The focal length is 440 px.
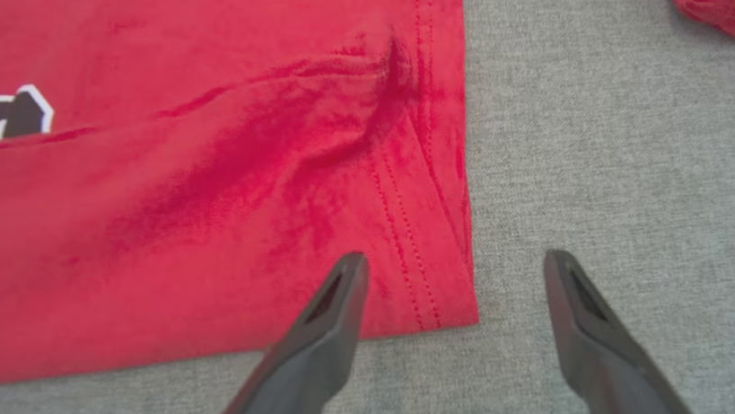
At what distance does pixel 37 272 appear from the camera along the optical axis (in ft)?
0.492

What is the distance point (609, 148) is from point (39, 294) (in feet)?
0.627

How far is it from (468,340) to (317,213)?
62mm

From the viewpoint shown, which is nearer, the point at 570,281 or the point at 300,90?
the point at 570,281

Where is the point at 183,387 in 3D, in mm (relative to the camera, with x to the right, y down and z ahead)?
(-55, 55, 141)

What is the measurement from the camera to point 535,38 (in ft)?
0.539

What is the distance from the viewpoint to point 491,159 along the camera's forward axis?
150mm

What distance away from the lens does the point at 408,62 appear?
157 millimetres

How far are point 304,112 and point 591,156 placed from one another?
9.8 cm

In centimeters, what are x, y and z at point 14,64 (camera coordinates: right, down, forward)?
(-13.3, -5.4, 18.7)

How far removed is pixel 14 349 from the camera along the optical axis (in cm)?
14.8

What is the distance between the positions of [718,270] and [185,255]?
17.1 centimetres

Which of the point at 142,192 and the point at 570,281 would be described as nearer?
the point at 570,281

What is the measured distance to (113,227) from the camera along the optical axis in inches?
5.88

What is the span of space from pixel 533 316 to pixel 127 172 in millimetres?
137

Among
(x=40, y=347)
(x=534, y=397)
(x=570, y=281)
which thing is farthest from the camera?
(x=40, y=347)

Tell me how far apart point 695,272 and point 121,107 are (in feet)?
0.668

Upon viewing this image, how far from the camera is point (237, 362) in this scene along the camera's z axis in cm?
14.1

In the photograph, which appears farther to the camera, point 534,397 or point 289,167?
point 289,167

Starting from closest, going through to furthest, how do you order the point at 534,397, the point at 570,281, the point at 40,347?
1. the point at 570,281
2. the point at 534,397
3. the point at 40,347

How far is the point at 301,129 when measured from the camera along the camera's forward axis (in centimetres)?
14.7

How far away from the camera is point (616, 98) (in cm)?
15.1

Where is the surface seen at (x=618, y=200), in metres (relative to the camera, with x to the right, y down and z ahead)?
(0.085, -0.002, 0.139)
